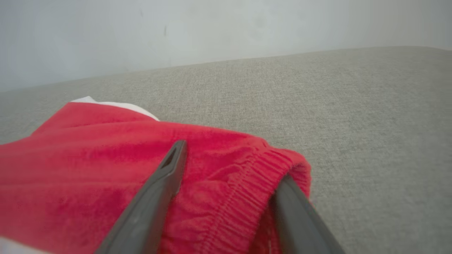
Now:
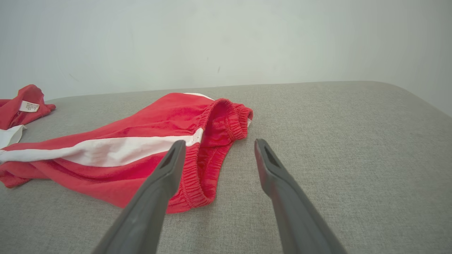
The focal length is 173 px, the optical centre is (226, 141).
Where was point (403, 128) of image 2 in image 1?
out of view
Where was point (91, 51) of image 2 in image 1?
out of view
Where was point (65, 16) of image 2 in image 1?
out of view
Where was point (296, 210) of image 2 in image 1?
on the gripper
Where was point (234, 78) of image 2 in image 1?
[175, 36]
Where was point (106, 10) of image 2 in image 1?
out of view
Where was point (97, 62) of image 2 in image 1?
out of view
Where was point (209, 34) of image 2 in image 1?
out of view
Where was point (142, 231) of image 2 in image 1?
on the gripper
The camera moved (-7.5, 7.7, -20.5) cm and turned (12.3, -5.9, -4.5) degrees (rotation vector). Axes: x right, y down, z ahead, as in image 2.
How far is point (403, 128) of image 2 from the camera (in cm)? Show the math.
Match in image 1: out of view, so can't triangulate
Estimated depth ≈ 23.6 cm
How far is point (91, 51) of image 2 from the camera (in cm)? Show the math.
Match in image 1: out of view, so can't triangulate
Estimated depth ≈ 58.6 cm
